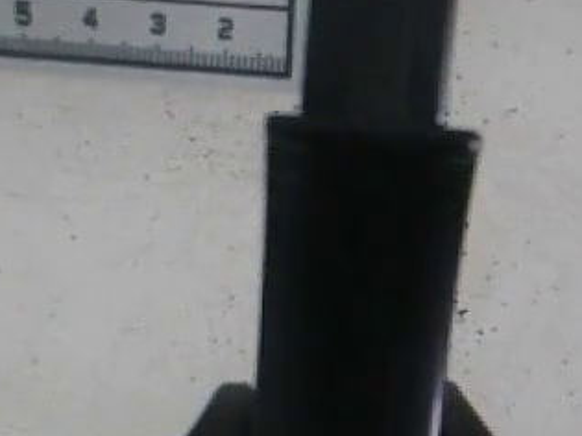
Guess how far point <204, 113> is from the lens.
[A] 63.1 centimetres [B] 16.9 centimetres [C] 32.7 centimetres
B
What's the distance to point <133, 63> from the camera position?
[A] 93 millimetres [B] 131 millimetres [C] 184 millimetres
B
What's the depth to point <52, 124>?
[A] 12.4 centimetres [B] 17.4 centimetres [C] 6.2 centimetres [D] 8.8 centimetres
B
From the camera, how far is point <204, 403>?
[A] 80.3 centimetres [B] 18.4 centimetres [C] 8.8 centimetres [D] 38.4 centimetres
B
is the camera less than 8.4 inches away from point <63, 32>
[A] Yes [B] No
A
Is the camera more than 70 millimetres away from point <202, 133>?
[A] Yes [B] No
A
